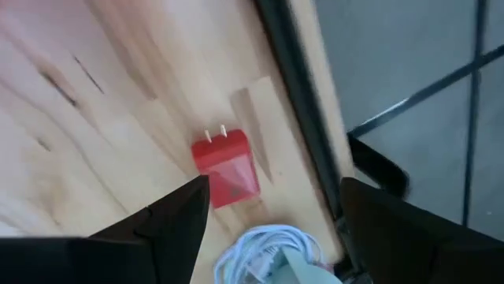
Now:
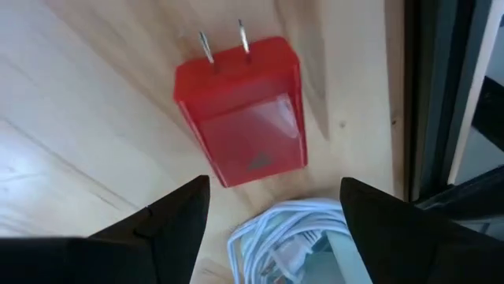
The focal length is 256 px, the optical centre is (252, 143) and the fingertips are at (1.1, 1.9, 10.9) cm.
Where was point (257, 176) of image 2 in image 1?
[234, 198]
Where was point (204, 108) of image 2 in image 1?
[207, 162]
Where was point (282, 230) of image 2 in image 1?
[253, 249]
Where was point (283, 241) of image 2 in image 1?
[254, 257]
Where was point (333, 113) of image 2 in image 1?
[272, 166]
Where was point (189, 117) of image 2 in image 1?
[199, 167]
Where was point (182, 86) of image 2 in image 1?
[195, 153]
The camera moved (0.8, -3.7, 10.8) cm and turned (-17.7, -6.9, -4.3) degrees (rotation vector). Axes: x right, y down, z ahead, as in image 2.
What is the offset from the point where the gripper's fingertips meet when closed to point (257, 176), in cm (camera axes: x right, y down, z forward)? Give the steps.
Same point in image 1: (234, 198)
Lens distortion: small
Corrected for the turn = (234, 198) rotated by (17.7, 6.9, 4.3) degrees = (264, 118)
Shift in y = 118 - 176 = -58 px
Pixels from centre = 118 - 143 = -25 px
Depth = (focal length * move down - pixels from centre * move ahead) / shift = (256 * (-3.7) - (-25) * 10.8) / (-58) = (-947.2 - (-270)) / (-58) = -677.2 / (-58) = 11.7 cm
Right of the camera = (x - centre x) * depth / focal length = (257 - 252) * 11.7 / 256 = 0.2 cm
Down from the camera = (y - centre y) * depth / focal length = (176 - 143) * 11.7 / 256 = 1.5 cm
Offset = (right, down, depth) - fingertips = (0.2, 1.5, 11.7) - (1.1, 1.9, 10.9) = (-0.9, -0.4, 0.8) cm
Would closing now pinch that exact spot? maybe
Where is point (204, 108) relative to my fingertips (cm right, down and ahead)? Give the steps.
Same point in image 1: (207, 162)
Lens distortion: small
Corrected for the turn = (207, 162) rotated by (17.7, 6.9, 4.3) degrees = (239, 80)
Shift in x = 239 - 204 = 35 px
Pixels from centre = 239 - 252 = -13 px
Depth = (focal length * move right - pixels from centre * move ahead) / shift = (256 * 0.8 - (-13) * 10.8) / 35 = (204.8 - (-140.4)) / 35 = 345.2 / 35 = 9.9 cm
Right of the camera = (x - centre x) * depth / focal length = (204 - 252) * 9.9 / 256 = -1.9 cm
Down from the camera = (y - centre y) * depth / focal length = (108 - 143) * 9.9 / 256 = -1.4 cm
Offset = (right, down, depth) - fingertips = (-1.9, -1.4, 9.9) - (1.1, 1.9, 10.9) = (-3.0, -3.3, -1.0) cm
Would closing now pinch that exact spot? no
